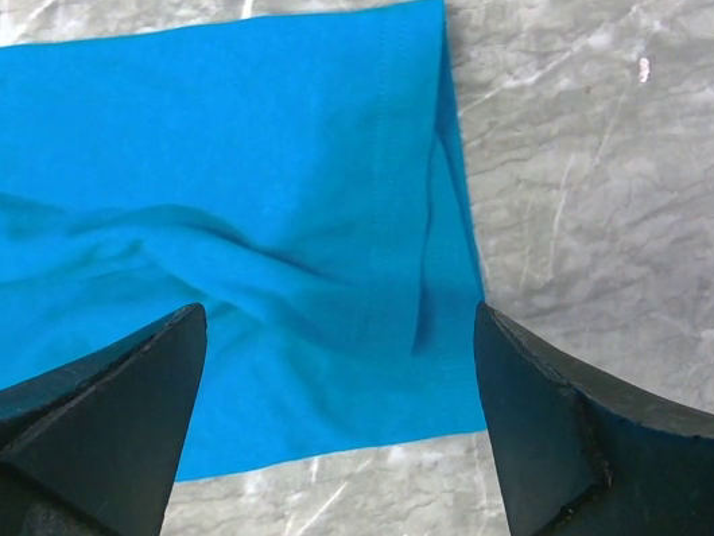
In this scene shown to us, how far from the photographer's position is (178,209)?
0.222 metres

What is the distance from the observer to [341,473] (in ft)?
0.774

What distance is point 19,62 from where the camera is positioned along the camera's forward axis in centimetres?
22.0

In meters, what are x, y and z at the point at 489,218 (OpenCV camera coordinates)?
(0.053, -0.020, 0.211)

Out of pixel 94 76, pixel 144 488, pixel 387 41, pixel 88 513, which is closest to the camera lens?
pixel 88 513

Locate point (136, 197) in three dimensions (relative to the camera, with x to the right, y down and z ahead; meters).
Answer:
(-0.094, -0.030, 0.224)

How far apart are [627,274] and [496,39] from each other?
0.344 ft

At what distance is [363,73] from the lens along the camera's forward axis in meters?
0.203

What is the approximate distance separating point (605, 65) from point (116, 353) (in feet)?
0.636

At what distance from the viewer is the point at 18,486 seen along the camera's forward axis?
0.226 ft

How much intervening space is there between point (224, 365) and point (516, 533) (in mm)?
148

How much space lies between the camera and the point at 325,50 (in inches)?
8.10

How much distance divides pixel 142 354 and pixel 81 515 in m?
0.031

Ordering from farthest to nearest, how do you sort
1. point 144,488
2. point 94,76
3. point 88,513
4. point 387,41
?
1. point 94,76
2. point 387,41
3. point 144,488
4. point 88,513

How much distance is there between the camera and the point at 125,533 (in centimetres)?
10.0

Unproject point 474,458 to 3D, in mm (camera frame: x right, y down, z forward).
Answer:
(50, 81, 228)

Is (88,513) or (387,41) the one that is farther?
(387,41)

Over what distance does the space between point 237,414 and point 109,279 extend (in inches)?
3.17

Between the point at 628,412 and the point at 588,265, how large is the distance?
146 mm

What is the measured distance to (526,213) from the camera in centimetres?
20.9

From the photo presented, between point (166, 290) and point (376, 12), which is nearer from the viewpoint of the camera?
point (376, 12)

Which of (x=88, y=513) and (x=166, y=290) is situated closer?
(x=88, y=513)

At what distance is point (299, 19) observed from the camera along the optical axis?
0.205 m
